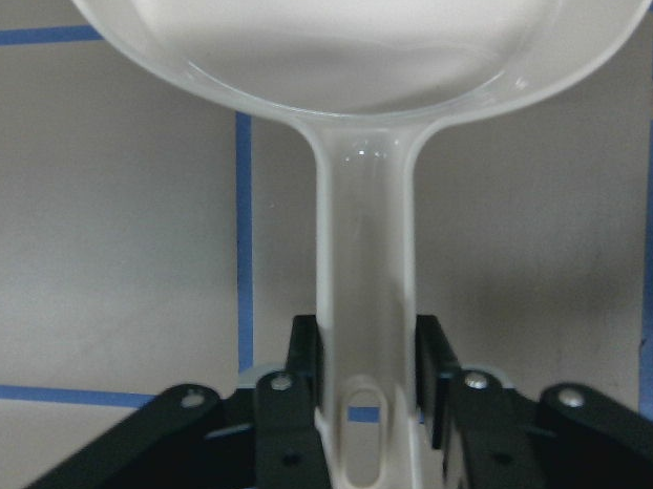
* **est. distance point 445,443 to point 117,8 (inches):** 7
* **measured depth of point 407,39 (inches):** 7
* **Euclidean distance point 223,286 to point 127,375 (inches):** 3
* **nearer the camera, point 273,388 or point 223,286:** point 273,388
